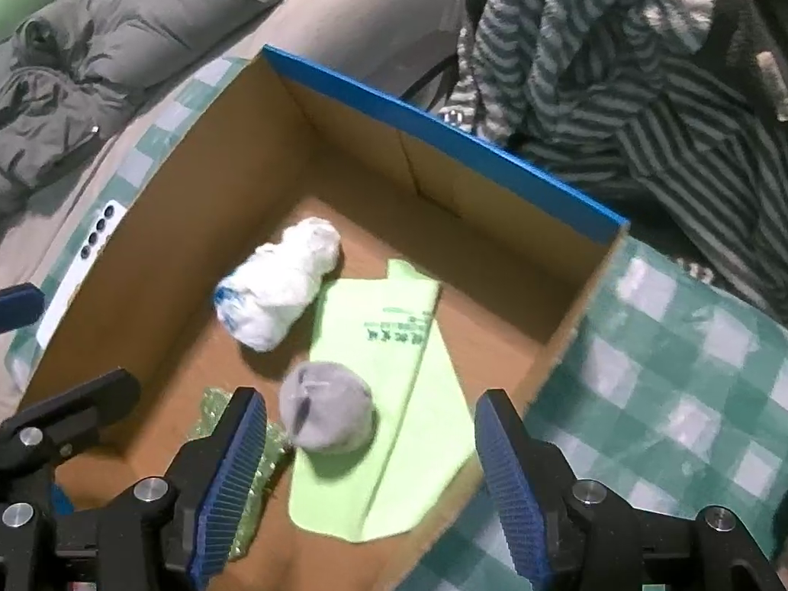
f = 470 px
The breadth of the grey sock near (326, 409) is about 5.3 centimetres.
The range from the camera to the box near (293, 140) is 32.4 centimetres.
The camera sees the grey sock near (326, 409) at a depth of 25.4 centimetres.
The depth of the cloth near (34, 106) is 70.2 centimetres.
